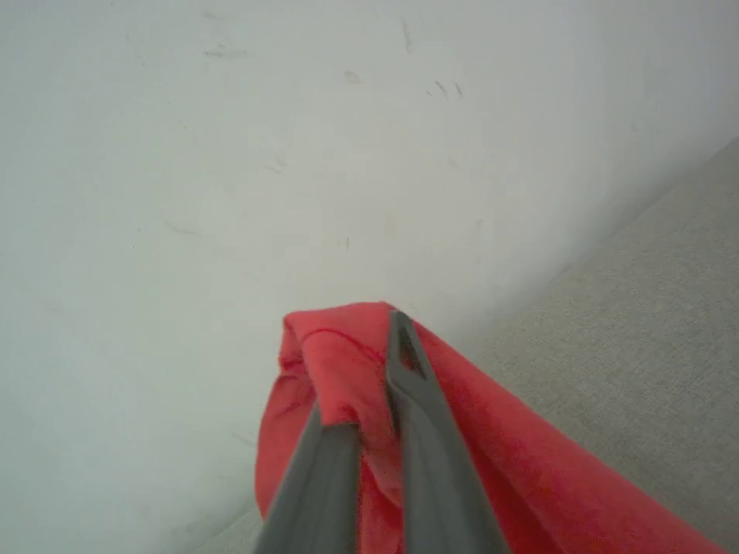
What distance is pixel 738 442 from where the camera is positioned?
0.202 meters

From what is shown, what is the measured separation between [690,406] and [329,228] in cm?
34.3

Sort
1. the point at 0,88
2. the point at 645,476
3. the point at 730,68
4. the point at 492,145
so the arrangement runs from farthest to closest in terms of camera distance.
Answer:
the point at 730,68 → the point at 492,145 → the point at 0,88 → the point at 645,476

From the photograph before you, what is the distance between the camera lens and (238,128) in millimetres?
341

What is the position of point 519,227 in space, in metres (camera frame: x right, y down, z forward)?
(0.207, -0.068, 0.509)

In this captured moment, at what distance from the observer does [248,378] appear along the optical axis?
448 millimetres

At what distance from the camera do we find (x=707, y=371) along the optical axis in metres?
0.240

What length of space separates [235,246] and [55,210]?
142 millimetres

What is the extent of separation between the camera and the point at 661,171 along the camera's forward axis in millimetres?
570

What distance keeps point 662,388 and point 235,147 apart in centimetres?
39.2

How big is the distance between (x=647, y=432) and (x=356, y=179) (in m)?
0.330

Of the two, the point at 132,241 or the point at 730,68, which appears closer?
the point at 132,241

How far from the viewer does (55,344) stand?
0.357 meters

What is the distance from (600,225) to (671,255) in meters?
0.254

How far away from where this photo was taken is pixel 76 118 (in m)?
0.298

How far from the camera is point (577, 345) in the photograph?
307mm

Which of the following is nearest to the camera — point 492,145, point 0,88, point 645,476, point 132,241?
point 645,476

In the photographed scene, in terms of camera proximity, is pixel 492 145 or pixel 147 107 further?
pixel 492 145

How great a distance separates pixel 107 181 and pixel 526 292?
0.524m

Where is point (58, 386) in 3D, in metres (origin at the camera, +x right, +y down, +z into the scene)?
(-0.303, 0.107, 0.373)

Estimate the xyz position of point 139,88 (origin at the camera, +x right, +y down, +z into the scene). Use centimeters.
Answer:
(-17.8, -14.6, 30.5)

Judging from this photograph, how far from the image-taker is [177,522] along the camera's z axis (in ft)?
1.635

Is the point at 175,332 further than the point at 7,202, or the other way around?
the point at 175,332
